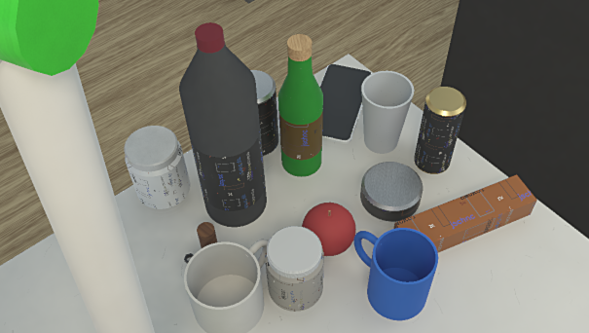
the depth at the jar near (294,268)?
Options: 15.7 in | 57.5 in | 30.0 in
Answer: 30.0 in
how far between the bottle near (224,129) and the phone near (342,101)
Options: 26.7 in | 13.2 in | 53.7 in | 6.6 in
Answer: 13.2 in
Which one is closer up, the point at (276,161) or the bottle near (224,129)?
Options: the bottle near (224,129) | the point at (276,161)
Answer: the bottle near (224,129)
